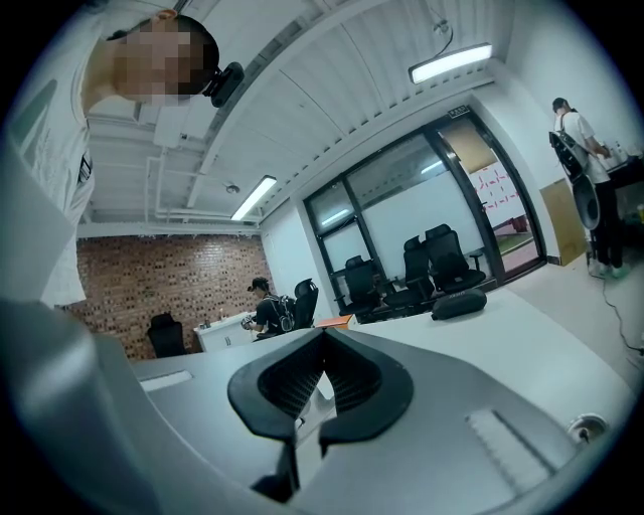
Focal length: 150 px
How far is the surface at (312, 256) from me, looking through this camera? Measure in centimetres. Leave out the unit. 273.9
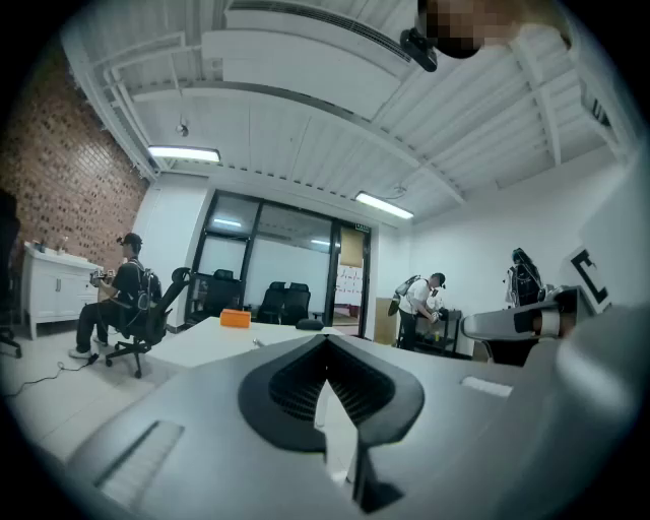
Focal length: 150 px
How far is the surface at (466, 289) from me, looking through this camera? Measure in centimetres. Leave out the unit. 207.6
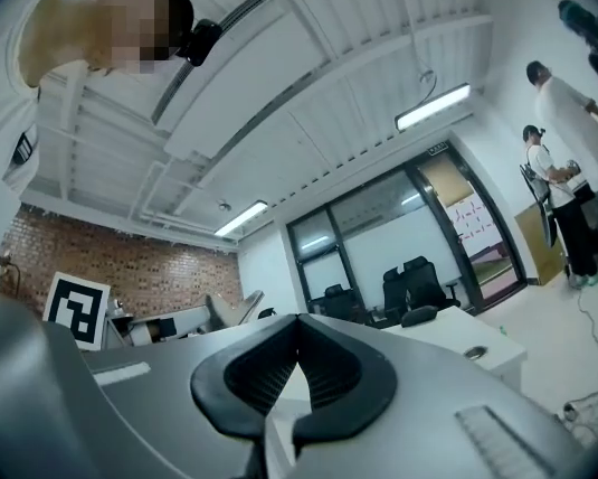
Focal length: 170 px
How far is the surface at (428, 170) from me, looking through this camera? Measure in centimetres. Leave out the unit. 235.4
